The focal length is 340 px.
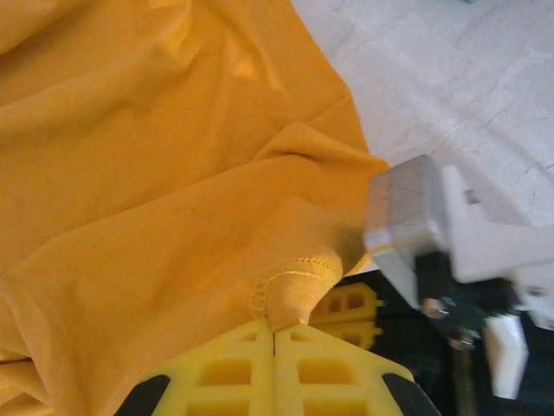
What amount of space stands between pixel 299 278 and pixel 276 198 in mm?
161

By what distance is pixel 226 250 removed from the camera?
252 mm

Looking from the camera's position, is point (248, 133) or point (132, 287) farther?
point (248, 133)

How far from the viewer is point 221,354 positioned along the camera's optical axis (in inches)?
2.83

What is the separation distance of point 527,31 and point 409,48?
0.163m

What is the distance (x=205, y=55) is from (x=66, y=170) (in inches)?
5.76

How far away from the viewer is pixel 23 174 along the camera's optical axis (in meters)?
0.245

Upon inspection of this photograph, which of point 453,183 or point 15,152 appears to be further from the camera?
point 15,152

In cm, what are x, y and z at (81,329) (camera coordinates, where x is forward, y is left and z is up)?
(21.7, 12.2, -7.7)

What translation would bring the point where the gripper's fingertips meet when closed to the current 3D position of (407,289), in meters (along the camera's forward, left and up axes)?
(0.024, -0.046, 0.008)

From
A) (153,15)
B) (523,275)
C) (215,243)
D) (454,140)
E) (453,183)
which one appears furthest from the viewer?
(454,140)

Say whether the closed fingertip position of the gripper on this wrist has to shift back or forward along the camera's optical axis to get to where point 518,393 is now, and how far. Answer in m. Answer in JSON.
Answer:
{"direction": "forward", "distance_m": 0.026}

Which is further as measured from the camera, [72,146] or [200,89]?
[200,89]

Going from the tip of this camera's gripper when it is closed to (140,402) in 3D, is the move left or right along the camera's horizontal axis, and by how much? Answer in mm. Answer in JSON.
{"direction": "left", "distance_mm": 23}

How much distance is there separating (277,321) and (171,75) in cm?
24.8

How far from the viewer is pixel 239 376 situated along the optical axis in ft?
0.237

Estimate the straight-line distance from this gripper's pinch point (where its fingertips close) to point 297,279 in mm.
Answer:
19

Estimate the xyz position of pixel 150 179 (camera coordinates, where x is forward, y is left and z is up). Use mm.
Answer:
(262, 94, 23)

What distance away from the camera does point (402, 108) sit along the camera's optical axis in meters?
0.332

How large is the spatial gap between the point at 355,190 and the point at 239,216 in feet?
0.305

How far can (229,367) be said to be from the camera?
72 mm

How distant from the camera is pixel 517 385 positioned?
0.118 metres

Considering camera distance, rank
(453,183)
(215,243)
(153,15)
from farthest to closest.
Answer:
(153,15) > (215,243) > (453,183)

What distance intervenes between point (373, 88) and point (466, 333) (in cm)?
28.1

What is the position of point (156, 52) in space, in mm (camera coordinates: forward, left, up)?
(269, 92, 125)

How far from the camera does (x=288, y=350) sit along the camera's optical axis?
0.237 feet

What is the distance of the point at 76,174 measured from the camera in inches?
9.95
